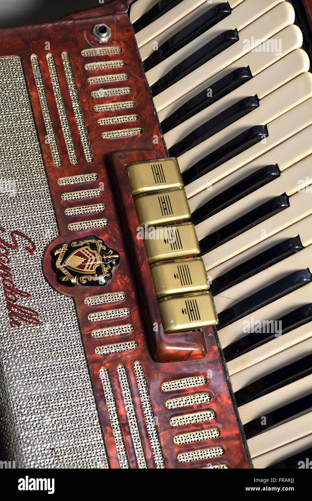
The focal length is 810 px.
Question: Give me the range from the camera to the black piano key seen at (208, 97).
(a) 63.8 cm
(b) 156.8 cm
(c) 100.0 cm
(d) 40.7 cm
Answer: a

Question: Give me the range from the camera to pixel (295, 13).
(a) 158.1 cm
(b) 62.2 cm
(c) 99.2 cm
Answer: b

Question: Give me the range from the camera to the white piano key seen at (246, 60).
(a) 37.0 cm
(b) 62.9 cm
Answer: b

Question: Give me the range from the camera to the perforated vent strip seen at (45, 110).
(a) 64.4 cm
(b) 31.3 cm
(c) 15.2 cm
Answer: a

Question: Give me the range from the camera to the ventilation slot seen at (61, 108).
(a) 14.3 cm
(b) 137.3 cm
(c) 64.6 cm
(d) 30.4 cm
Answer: c

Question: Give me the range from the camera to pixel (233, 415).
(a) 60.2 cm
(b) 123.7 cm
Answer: a

